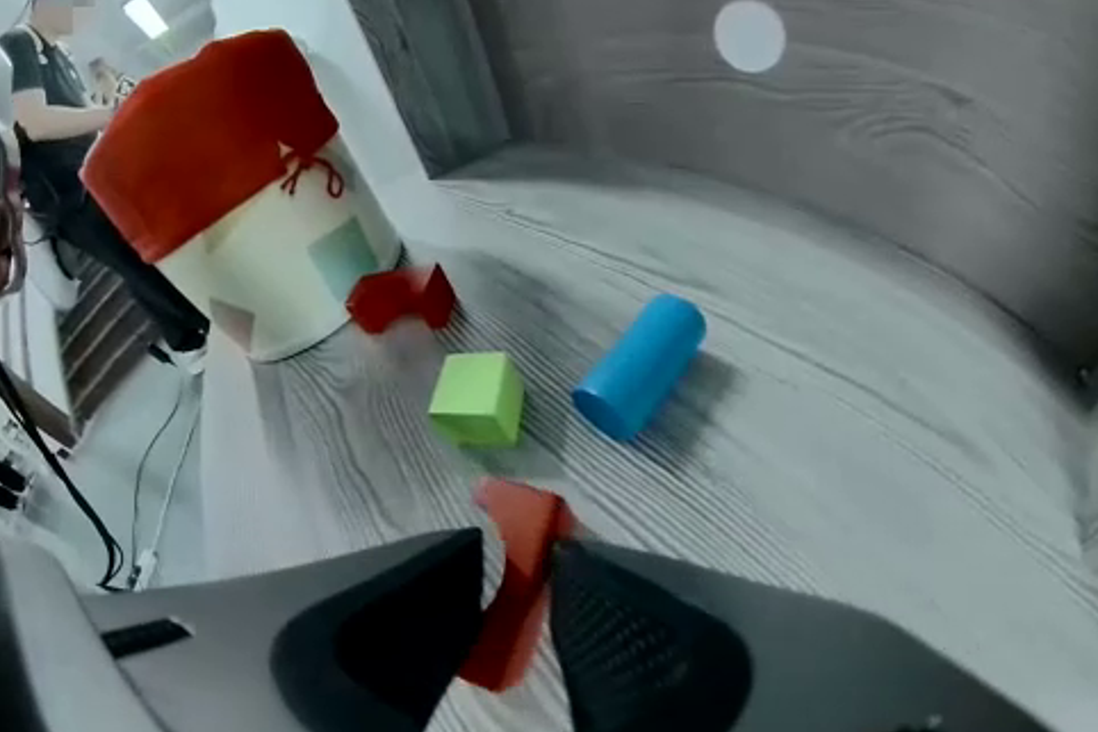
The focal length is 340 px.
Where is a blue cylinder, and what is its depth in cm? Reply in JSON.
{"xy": [632, 379], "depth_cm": 12.5}
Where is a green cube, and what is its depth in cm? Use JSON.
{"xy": [474, 409], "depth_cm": 13.1}
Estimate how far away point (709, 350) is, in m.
0.153
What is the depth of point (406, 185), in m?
0.405
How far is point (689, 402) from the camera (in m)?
0.141
